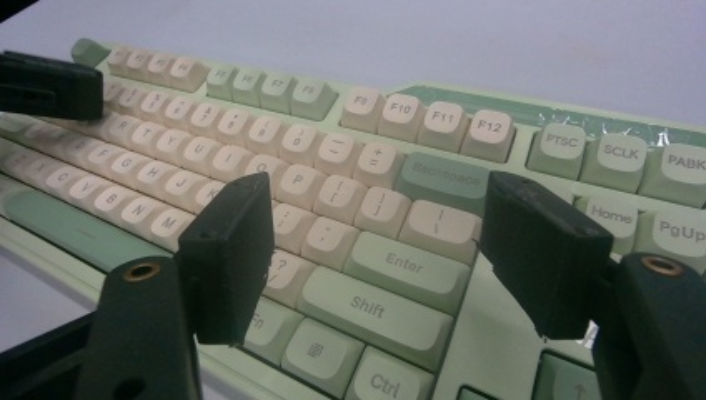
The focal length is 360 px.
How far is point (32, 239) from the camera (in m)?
0.166
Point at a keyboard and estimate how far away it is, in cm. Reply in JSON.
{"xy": [390, 320], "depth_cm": 11.3}
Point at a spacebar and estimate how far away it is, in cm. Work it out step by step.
Location: (77, 232)
Endpoints: (74, 254), (92, 216)
Apparent size = sqrt((92 - 74)^2 + (254 - 216)^2) = 42 px
True size ≈ 1.8 cm
Distance from the camera = focal length * true size / apparent size = 360 * 1.8 / 42 = 15.4 cm
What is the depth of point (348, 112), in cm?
16.2
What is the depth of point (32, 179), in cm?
18.1
